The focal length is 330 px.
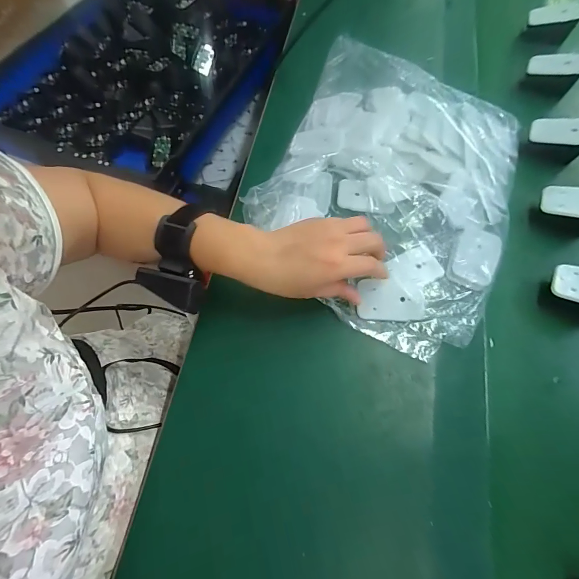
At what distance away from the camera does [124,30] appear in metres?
0.725

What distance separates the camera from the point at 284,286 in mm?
300

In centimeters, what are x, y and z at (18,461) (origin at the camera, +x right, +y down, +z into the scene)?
(-14.4, 9.1, 17.7)

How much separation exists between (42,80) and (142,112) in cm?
22.1

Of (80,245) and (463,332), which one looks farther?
(463,332)

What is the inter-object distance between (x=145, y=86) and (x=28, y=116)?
0.742 ft

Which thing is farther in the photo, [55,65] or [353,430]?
[55,65]

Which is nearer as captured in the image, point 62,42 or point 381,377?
point 381,377

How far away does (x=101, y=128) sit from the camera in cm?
63.7

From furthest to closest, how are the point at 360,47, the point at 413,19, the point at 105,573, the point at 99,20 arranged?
the point at 99,20 > the point at 413,19 > the point at 360,47 > the point at 105,573

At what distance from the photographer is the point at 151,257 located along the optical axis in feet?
1.063

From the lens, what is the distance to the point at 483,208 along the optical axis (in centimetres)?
37.2

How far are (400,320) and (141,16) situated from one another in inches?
35.08

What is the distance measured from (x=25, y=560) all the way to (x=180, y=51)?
2.838 feet

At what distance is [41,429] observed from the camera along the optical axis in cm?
18.4

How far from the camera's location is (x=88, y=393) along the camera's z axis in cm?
21.0

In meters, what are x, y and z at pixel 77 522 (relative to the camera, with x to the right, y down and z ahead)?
(-0.127, 0.139, 0.199)

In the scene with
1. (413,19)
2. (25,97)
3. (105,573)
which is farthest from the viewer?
(25,97)

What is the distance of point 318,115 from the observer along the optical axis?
0.451m

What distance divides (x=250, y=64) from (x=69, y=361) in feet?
2.278

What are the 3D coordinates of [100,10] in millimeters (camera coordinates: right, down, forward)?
(-419, -617, 739)

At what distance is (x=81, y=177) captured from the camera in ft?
0.992

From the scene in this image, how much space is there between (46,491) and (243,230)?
0.726ft
